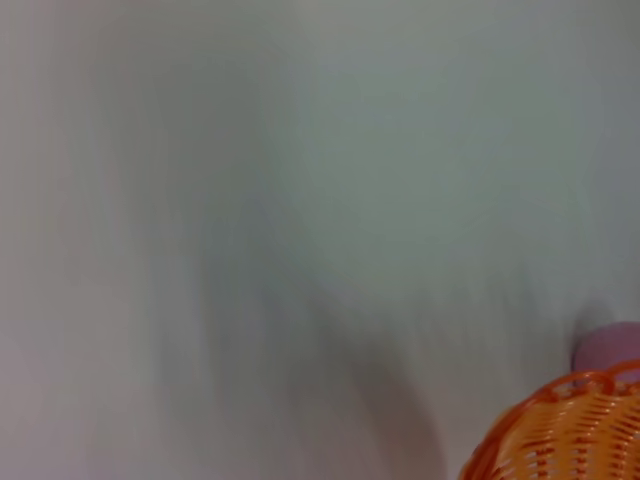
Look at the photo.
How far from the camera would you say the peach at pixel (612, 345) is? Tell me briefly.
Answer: Close to 351 mm.
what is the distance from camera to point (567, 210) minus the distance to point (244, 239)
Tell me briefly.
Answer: 176 mm, approximately.
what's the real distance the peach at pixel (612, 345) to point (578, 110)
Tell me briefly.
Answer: Somewhere around 193 mm.
